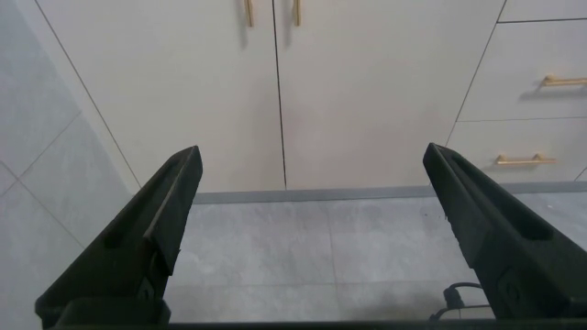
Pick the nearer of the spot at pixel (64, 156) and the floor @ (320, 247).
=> The spot at pixel (64, 156).
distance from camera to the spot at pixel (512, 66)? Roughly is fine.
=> ~648 millimetres.
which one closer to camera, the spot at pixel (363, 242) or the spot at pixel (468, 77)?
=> The spot at pixel (468, 77).
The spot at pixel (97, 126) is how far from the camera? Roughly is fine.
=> ~692 millimetres.
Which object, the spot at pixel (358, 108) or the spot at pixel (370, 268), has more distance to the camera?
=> The spot at pixel (370, 268).
